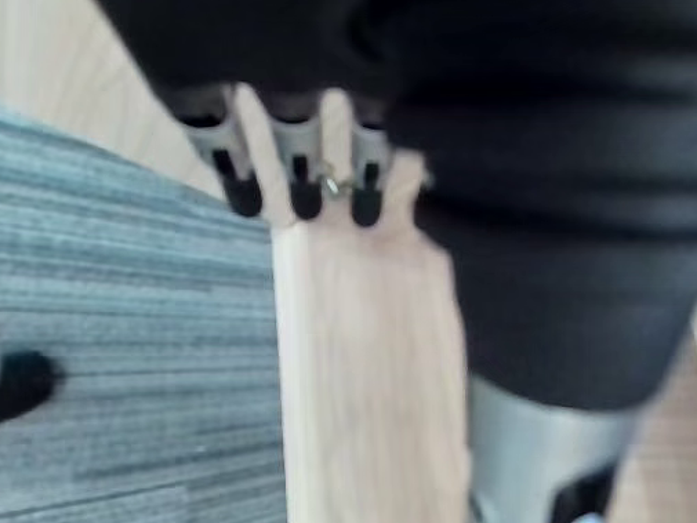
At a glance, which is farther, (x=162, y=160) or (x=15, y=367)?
(x=162, y=160)

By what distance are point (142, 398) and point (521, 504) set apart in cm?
45.7

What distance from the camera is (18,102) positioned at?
390 mm

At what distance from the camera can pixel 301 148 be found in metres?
0.126

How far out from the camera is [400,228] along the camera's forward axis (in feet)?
1.884

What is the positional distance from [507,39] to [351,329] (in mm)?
509

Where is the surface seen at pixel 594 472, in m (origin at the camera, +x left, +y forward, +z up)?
(-0.041, 0.066, -0.036)

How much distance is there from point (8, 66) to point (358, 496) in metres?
0.532

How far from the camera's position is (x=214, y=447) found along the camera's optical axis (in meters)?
0.462

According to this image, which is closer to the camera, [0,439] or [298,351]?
[0,439]

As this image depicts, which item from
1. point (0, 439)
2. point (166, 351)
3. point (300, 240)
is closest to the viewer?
point (0, 439)

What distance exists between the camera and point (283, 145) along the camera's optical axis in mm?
128

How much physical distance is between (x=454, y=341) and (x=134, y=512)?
0.467m

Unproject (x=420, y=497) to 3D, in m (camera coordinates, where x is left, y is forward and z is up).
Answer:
(-0.094, 0.519, -0.310)

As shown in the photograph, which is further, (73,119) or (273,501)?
(273,501)

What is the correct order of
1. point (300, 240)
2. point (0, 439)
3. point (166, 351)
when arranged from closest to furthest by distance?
point (0, 439) < point (166, 351) < point (300, 240)

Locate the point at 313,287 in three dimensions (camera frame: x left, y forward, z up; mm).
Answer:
(44, 527, -33)

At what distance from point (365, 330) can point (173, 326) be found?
0.770 ft

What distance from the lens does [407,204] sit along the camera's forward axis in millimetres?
511

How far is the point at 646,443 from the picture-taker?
0.462 meters

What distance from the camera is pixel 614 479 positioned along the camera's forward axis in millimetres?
71

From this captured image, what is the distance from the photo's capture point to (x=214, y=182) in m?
0.470

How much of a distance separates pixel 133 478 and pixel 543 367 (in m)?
0.475
